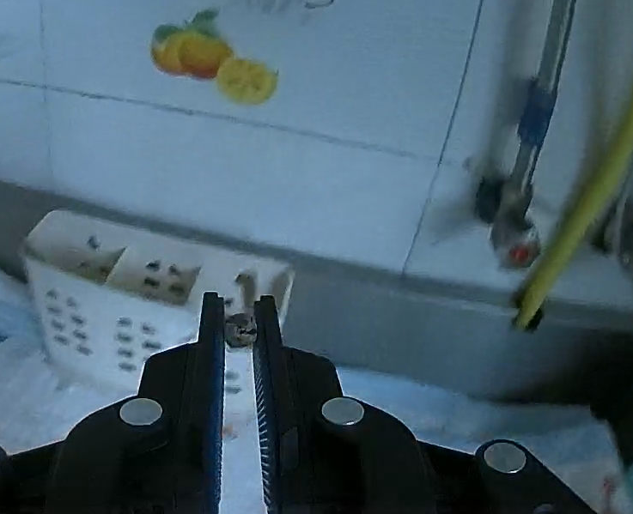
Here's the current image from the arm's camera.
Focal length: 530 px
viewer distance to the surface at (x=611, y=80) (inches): 13.3
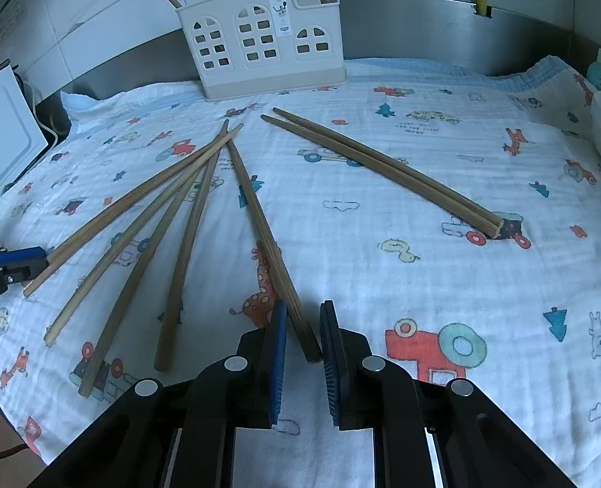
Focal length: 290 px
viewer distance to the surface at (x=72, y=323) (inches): 5.7
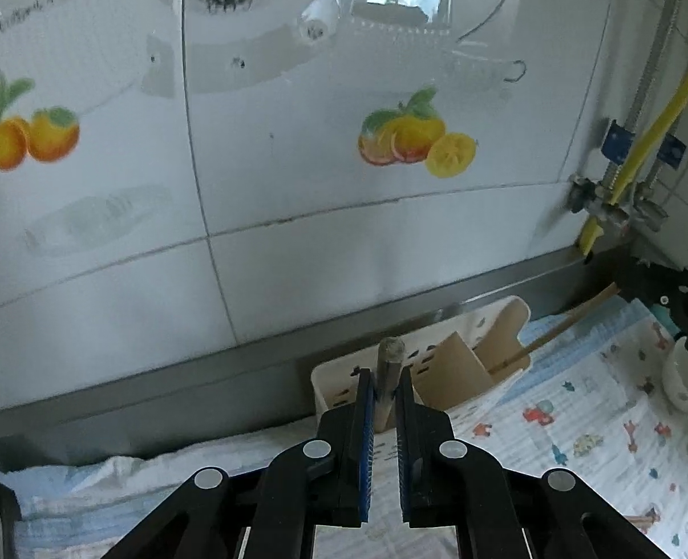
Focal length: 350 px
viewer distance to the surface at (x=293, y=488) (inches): 2.5
